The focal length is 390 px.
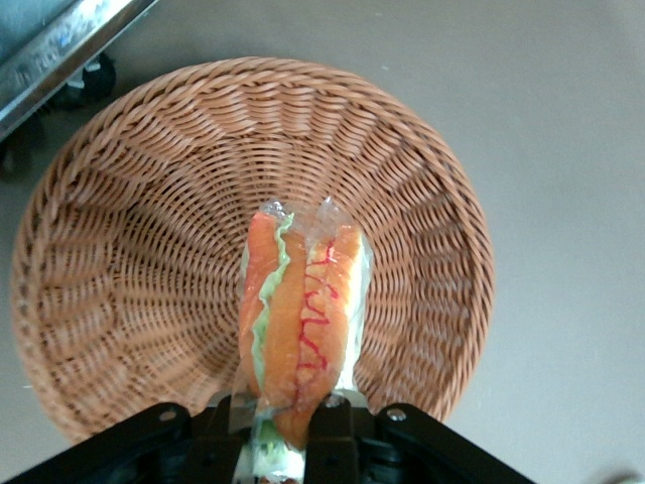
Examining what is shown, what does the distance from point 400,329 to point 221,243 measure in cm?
14.8

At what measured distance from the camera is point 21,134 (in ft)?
0.814

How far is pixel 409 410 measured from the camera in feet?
0.359

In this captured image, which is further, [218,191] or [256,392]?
[218,191]

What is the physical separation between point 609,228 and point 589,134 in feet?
0.277

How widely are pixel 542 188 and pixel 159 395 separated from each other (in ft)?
1.109

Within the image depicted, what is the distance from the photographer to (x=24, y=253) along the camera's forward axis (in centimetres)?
21.3

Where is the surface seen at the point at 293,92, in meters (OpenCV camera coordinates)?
(-0.018, -0.091, 0.229)

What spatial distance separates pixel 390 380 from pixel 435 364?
40mm

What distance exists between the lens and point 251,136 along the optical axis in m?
0.261

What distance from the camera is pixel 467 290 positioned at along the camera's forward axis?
0.869ft

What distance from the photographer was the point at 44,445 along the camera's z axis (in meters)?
0.287

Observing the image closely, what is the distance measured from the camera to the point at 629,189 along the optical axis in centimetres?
33.5

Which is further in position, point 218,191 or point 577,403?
point 577,403

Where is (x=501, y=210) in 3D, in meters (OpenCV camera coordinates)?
(0.143, -0.030, 0.317)

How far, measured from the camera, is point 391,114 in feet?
0.758

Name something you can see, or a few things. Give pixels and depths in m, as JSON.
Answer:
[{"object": "sandwich", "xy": [303, 314], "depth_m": 0.129}, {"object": "basket", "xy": [122, 253], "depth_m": 0.261}]

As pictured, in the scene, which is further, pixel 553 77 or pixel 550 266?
pixel 550 266
